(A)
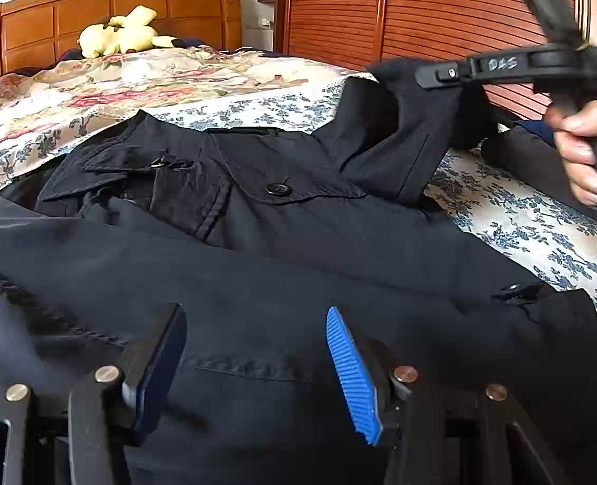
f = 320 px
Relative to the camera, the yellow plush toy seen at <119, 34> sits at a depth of forty-three inches.
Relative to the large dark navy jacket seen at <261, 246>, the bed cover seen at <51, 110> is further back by fifteen inches.
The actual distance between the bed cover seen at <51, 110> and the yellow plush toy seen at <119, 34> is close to thirty-two inches.
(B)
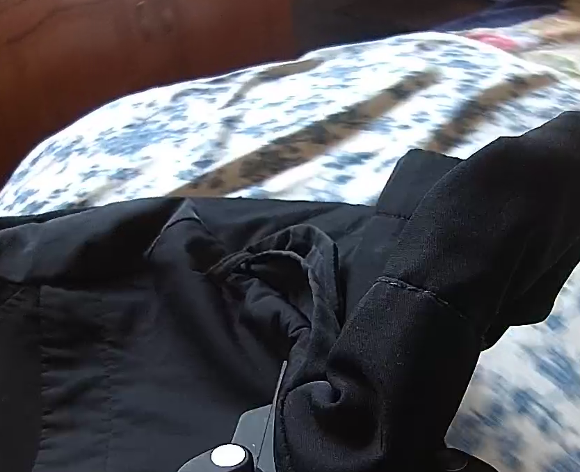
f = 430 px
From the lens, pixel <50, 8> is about twenty-seven inches away.
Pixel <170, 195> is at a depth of fourteen inches.
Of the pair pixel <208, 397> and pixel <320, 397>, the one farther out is pixel <208, 397>.
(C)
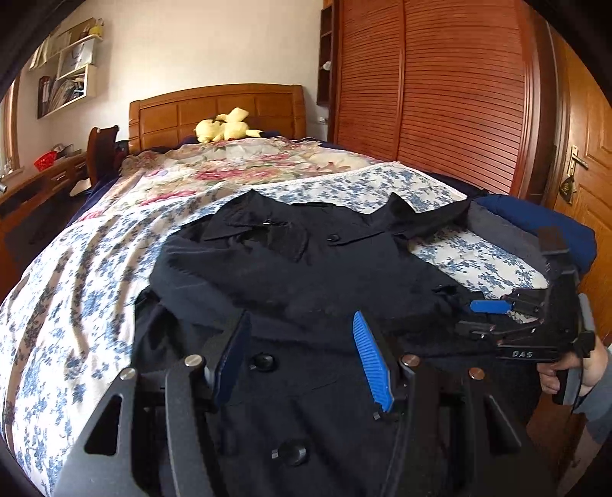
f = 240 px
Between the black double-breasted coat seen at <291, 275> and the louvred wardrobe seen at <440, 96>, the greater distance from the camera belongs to the louvred wardrobe.
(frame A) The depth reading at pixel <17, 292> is five inches.
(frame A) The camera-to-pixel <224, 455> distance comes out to four inches.
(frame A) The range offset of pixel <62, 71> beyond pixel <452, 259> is twenty-eight inches.
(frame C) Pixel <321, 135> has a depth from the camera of seventy-eight inches.
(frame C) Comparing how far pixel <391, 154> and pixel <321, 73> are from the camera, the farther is pixel <321, 73>.
